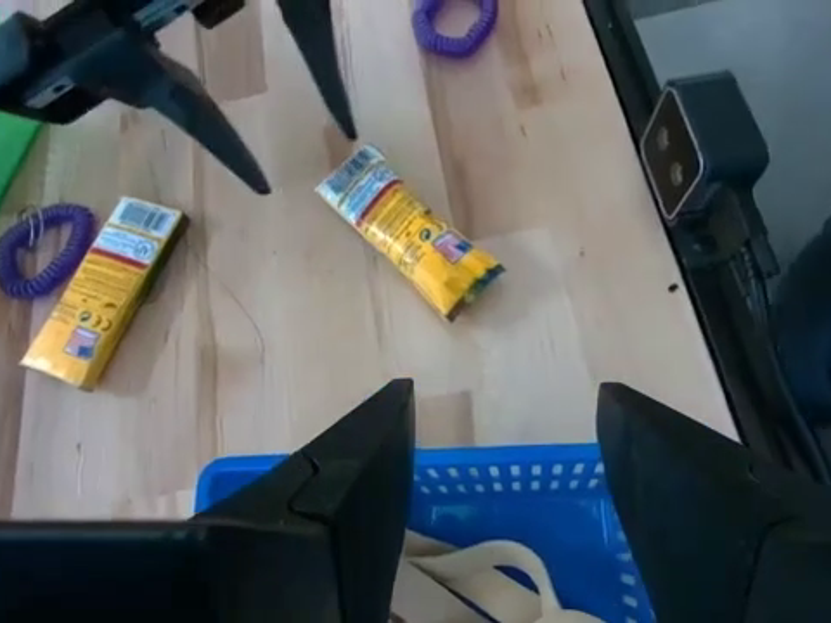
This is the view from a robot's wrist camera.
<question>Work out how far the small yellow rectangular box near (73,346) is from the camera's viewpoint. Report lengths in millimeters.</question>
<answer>256</answer>
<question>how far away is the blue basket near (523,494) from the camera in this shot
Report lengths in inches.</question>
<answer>8.6</answer>
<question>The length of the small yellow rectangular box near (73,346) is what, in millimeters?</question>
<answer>93</answer>
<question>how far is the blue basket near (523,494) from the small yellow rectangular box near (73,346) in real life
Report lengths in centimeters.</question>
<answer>21.3</answer>
